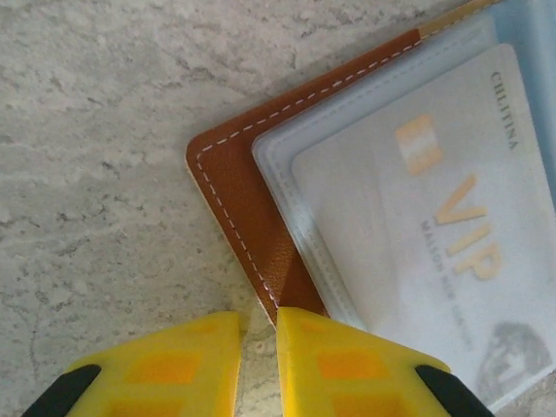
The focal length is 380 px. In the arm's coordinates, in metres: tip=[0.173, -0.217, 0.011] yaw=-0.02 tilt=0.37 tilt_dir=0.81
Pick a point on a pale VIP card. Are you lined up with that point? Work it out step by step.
Pale VIP card: at (441, 232)
Spot straight below the gripper: (255, 325)
Gap right in the picture: about 0.041 m
Gap up in the picture: about 0.025 m
Picture right, in the arm's axes = (cos(yaw), sin(yaw)) = (cos(-0.02), sin(-0.02)) = (1.000, -0.020)
Picture up, in the arm's axes = (-sin(yaw), cos(yaw)) = (0.020, 1.000)
Move = gap right * picture right + gap up * picture up = 0.041 * (1.000, -0.020) + 0.025 * (0.020, 1.000) = (0.042, 0.024) m
Target = tip + move = (0.173, -0.217) + (0.042, 0.024) = (0.215, -0.193) m
Distance to move = sqrt(0.042^2 + 0.024^2) = 0.048 m
Lined up (within 0.02 m)? 0.048 >= 0.02, so no
